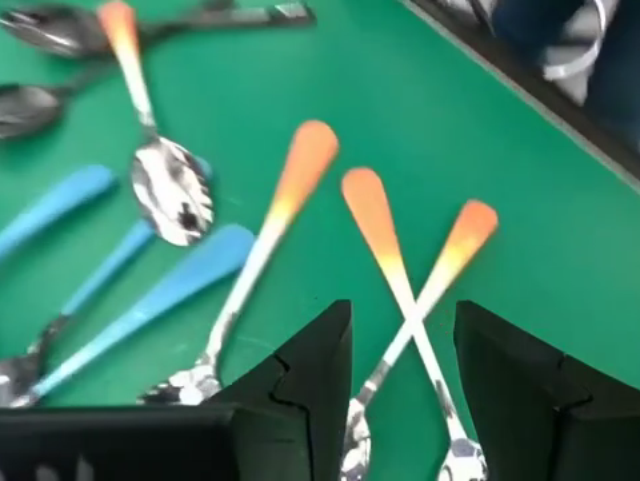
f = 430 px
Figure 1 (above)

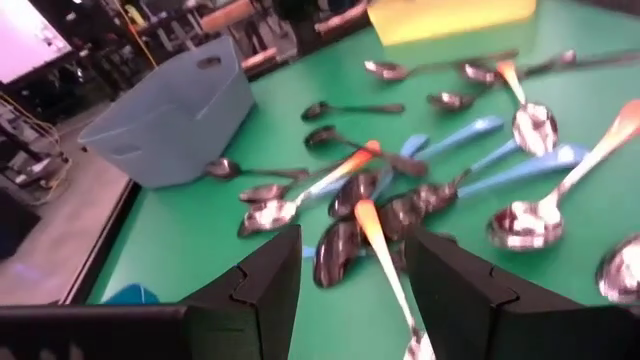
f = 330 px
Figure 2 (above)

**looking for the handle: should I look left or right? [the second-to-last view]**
left

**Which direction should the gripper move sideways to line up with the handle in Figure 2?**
right

